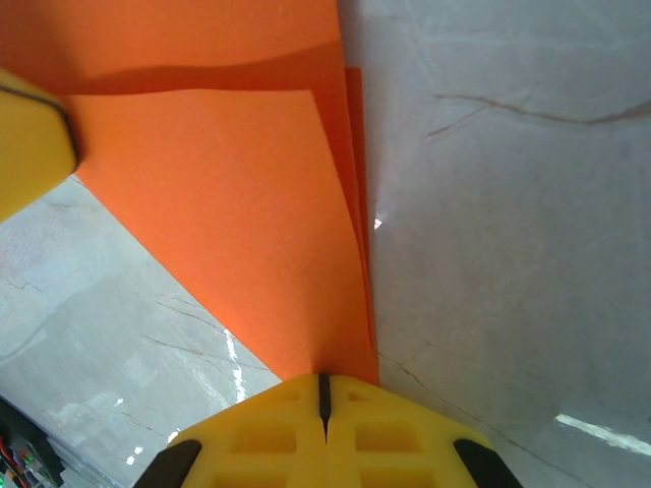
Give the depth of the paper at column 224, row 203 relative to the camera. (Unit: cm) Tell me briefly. Somewhere near 7.9 centimetres.
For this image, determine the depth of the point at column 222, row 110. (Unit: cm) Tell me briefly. It's roughly 6.9 centimetres from the lens.
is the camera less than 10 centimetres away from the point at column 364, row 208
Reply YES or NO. YES
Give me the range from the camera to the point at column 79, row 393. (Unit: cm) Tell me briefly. That's 20.5 centimetres.
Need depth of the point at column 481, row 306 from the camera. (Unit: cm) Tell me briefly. Depth: 6.4 centimetres.
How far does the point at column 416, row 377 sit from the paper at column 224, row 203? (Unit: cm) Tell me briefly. approx 5.1 centimetres
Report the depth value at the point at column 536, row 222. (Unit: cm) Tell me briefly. It's roughly 5.3 centimetres from the lens.
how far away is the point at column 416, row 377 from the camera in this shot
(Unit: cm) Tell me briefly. Approximately 7.8 centimetres.
